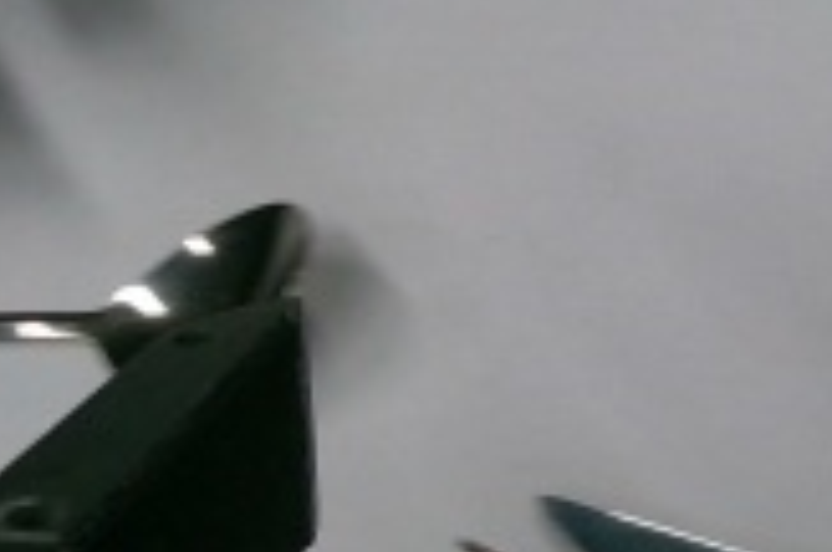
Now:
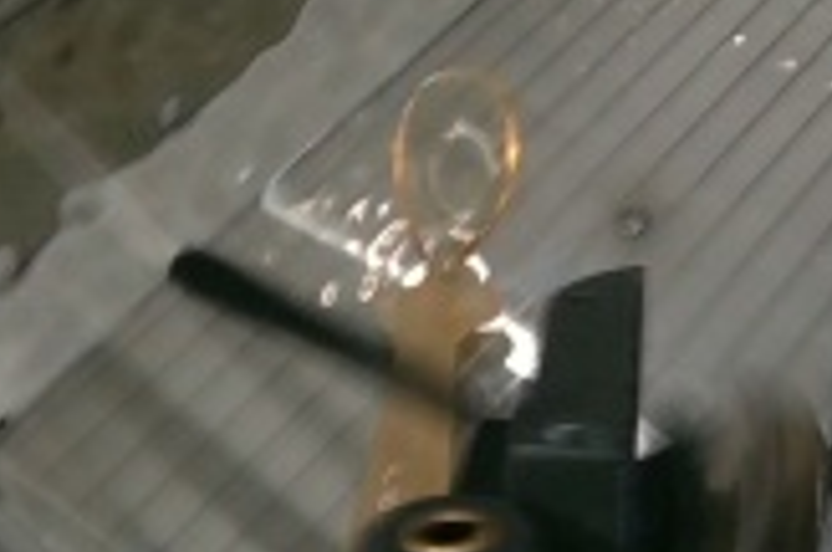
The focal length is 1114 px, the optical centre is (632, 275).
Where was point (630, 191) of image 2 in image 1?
out of view
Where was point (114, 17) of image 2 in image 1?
out of view
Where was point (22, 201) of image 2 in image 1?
out of view
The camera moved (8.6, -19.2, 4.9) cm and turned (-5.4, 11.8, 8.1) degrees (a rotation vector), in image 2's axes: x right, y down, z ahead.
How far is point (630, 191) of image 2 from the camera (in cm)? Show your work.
Same point in image 1: out of view, so can't triangulate
Estimated depth ≈ 25.0 cm
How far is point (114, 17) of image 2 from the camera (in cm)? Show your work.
Same point in image 1: out of view, so can't triangulate
Estimated depth ≈ 19.9 cm
